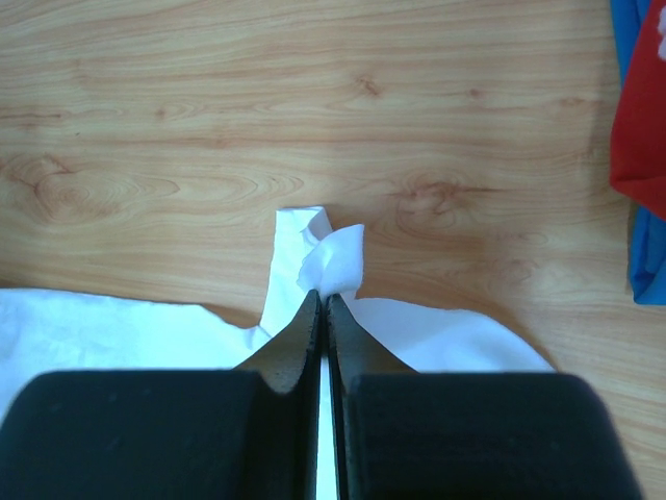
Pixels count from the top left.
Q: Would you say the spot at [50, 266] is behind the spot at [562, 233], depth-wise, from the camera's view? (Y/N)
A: Y
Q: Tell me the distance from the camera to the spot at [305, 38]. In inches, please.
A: 9.3 in
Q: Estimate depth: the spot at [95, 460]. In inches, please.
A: 1.1 in
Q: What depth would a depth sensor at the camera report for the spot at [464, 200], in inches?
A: 8.3 in
